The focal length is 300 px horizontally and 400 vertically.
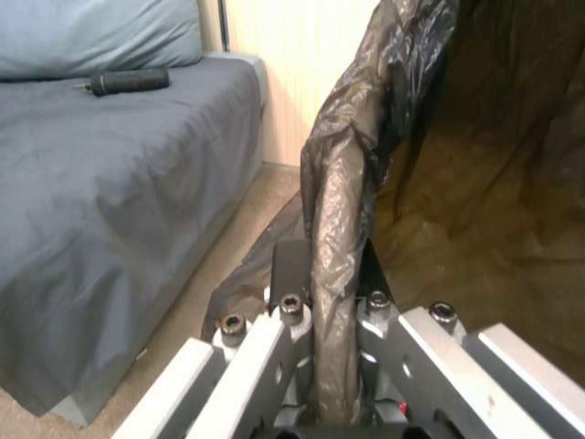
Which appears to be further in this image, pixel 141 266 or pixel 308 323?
pixel 141 266

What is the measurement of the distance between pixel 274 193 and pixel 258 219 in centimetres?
11.7

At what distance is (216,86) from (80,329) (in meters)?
0.480

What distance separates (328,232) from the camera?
4.32 inches

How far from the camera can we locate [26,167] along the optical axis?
1.421 feet

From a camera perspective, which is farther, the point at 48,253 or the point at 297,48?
the point at 297,48

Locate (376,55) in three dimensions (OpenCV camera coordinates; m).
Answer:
(0.039, -0.057, 0.134)

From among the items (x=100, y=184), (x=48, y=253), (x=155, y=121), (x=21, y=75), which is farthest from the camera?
(x=21, y=75)

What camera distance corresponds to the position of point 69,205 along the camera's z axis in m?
0.380

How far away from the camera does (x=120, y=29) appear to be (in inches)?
29.30

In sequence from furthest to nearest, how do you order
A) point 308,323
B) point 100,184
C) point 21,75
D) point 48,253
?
point 21,75
point 100,184
point 48,253
point 308,323

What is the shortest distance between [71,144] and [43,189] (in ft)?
0.394

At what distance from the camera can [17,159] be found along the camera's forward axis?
45.2 cm

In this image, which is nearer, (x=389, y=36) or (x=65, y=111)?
(x=389, y=36)

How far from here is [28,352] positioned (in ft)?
1.115

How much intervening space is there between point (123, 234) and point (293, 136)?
26.78 inches

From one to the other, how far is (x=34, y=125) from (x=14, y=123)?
0.041 meters

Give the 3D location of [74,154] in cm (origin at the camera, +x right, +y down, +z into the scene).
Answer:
(-33.5, -8.1, 46.2)

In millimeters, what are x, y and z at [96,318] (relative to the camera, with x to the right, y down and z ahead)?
(-257, 94, 396)

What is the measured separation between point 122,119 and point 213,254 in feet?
1.033

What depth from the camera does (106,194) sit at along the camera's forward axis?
0.415 metres

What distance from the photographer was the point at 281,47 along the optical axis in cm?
89.9

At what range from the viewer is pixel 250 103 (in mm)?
815
